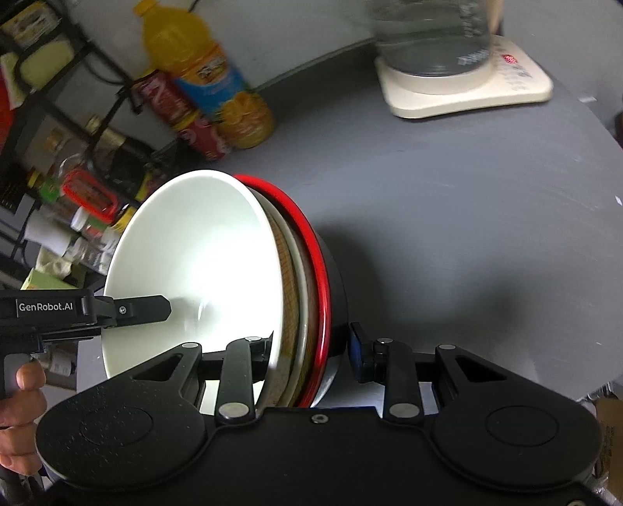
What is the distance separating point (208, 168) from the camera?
446 millimetres

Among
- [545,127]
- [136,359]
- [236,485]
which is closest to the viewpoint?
[236,485]

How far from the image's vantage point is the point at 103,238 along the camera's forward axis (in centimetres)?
38.8

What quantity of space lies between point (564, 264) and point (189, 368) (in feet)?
0.895

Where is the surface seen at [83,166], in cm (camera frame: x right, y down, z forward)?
(-29.9, -11.3, 26.2)

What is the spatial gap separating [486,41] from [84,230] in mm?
605

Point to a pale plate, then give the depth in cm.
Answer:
(302, 296), 10.9 cm

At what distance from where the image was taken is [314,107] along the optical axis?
15.47 inches

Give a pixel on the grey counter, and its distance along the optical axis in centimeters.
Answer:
[448,202], 25.3 centimeters

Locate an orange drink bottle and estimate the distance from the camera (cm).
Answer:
(206,74), 28.8 cm

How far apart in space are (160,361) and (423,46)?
0.327m

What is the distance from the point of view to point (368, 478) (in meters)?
0.038

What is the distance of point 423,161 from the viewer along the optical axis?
11.10 inches

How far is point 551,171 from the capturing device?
0.215 m

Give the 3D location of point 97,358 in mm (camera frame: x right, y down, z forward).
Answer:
(-419, 192, 401)

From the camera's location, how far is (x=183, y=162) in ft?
1.401

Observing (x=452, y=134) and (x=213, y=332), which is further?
(x=452, y=134)

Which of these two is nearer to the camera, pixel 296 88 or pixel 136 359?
pixel 136 359

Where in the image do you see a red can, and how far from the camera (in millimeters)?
(183, 117), 359 millimeters

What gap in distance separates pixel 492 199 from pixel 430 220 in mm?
65

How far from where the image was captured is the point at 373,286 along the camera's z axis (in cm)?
25.2
